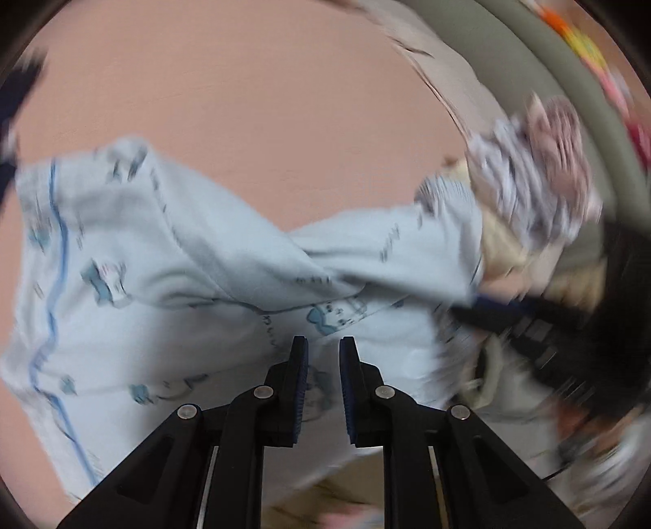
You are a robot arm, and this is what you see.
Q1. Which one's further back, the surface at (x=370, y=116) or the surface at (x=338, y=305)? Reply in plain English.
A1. Comparing the surface at (x=370, y=116) with the surface at (x=338, y=305), the object at greater depth is the surface at (x=370, y=116).

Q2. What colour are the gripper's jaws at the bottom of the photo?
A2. Black

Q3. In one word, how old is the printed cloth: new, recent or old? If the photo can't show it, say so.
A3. Unknown

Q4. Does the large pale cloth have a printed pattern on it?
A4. Yes, it does

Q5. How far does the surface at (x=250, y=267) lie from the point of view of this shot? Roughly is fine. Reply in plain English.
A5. The estimated depth of the surface at (x=250, y=267) from the camera is 11 cm.

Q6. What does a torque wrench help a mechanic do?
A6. It helps tighten a bolt or nut to a set amount of turning force.

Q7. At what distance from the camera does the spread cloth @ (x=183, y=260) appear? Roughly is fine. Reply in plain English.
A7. Relative to the camera, the spread cloth @ (x=183, y=260) sits at a depth of 11 cm.

